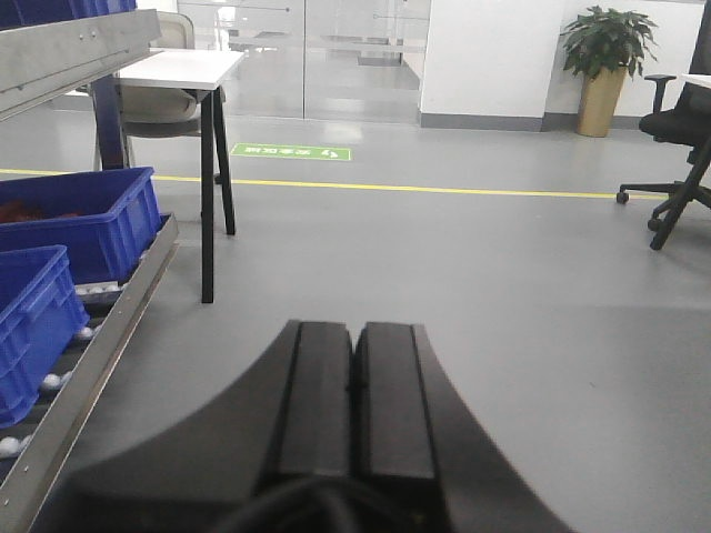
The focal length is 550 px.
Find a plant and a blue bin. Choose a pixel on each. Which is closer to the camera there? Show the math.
Plant: at (611, 38), depth ≈ 403.1 cm
Blue bin: at (42, 311), depth ≈ 98.2 cm
Compare the depths: 98.2 < 403.1
Closer: blue bin
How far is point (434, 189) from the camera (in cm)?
303.5
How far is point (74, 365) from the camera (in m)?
1.018
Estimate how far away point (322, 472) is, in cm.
7.7
